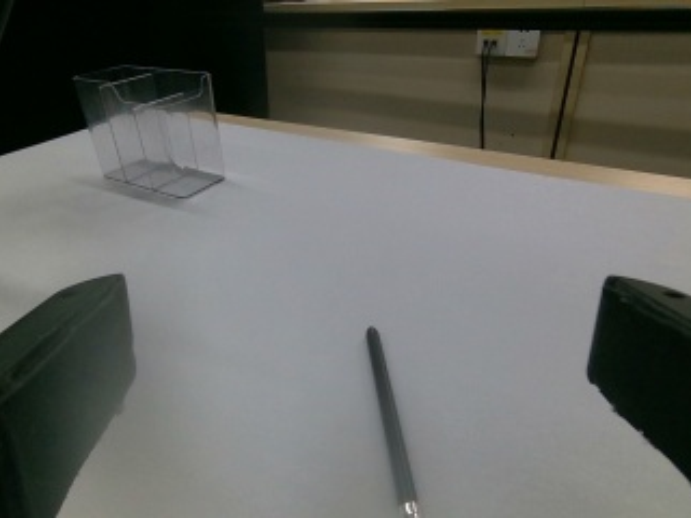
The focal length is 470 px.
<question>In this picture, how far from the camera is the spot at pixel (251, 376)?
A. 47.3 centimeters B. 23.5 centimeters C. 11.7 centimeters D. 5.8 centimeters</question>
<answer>B</answer>
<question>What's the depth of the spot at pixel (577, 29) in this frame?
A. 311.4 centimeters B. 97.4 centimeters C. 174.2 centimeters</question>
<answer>B</answer>
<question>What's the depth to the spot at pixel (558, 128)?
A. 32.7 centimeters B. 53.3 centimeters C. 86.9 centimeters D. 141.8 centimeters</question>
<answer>D</answer>
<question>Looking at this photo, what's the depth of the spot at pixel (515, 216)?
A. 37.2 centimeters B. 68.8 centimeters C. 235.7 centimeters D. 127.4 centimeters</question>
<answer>A</answer>
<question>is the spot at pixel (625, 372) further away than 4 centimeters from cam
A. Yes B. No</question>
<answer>A</answer>
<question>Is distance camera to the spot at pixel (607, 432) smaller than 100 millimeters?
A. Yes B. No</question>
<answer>B</answer>
